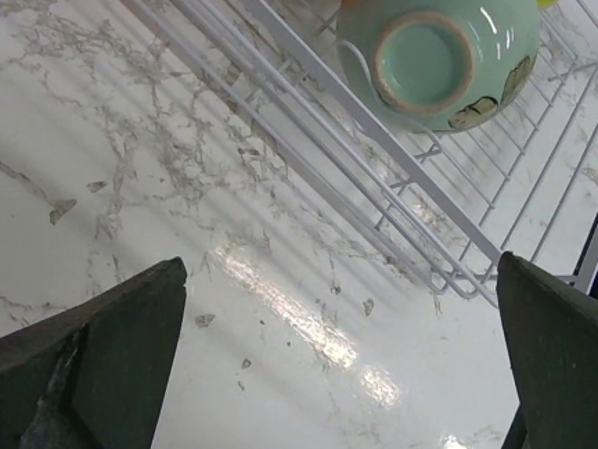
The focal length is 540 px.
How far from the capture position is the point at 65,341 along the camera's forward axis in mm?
94

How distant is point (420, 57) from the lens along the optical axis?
26.9cm

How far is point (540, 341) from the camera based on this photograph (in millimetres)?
113

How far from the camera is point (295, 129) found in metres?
0.347

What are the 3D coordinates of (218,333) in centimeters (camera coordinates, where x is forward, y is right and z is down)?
(30.2, -4.3, 5.9)

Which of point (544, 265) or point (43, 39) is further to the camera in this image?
point (544, 265)

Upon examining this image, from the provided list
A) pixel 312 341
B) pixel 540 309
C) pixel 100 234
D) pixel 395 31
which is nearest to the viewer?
pixel 540 309

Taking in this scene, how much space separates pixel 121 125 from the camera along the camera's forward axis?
0.303 metres

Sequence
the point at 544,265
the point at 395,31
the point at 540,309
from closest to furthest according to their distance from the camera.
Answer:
the point at 540,309, the point at 395,31, the point at 544,265

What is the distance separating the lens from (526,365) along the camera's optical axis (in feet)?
0.402

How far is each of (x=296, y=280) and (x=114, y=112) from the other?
5.49 inches

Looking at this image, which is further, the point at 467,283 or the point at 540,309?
the point at 467,283

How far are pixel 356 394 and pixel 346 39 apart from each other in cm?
20.7

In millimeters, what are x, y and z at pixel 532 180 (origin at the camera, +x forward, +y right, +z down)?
(429, 191, -36)

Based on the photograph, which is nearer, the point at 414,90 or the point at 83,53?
the point at 414,90

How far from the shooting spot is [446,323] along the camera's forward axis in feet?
1.199

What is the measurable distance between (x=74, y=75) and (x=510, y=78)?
236 mm

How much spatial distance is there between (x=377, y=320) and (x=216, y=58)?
0.628 ft

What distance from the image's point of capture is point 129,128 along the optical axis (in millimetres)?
304

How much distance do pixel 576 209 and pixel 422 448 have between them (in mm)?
246

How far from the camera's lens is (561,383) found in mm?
102

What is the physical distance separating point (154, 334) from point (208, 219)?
186 millimetres

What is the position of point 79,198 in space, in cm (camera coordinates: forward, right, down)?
(28.7, -11.2, -1.3)
